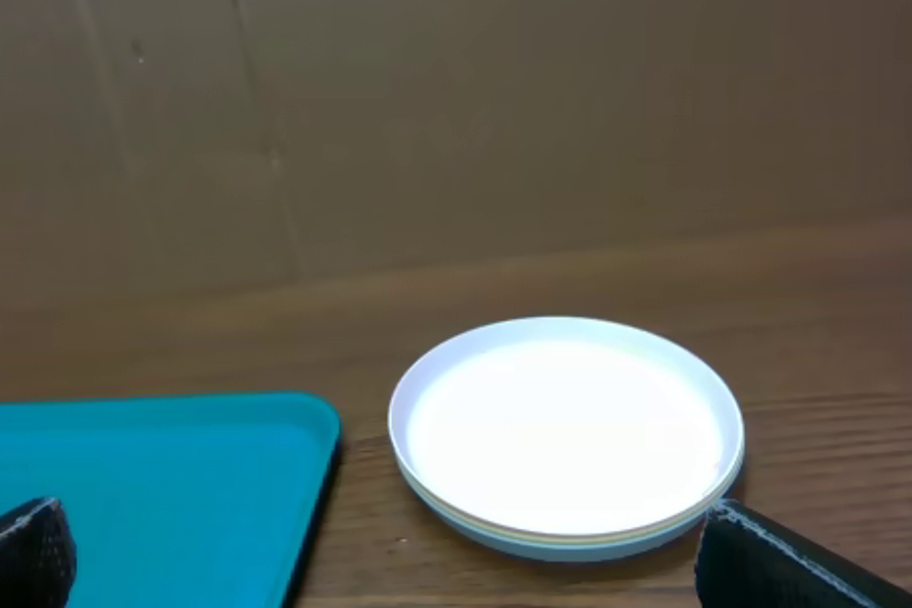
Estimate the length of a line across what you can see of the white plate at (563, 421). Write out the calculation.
Physical size ≈ 17.9 cm
Edges: (392, 438), (743, 438)
Apparent size = 743 − 392 = 351 px
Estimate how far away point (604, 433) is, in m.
0.368
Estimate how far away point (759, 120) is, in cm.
54.9
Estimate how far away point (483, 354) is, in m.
0.435
